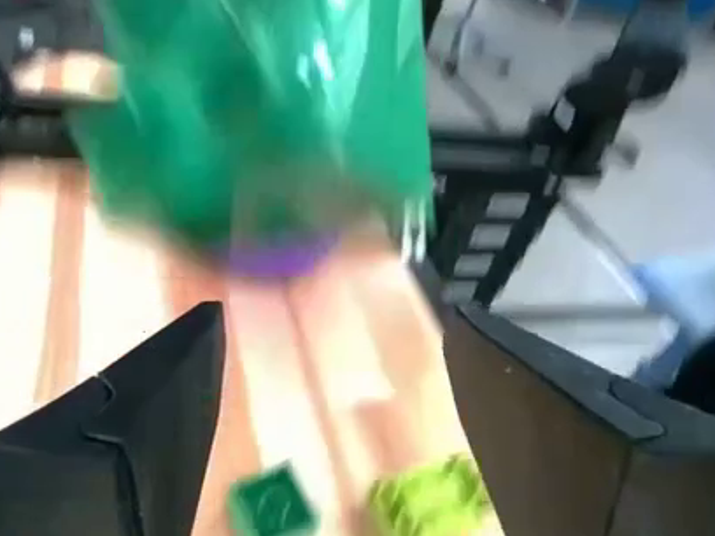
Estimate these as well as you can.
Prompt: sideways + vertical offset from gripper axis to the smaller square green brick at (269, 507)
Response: left: 0.020 m; down: 0.147 m

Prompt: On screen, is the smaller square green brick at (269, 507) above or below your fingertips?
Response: below

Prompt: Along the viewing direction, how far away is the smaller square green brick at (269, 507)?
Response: approximately 0.254 m

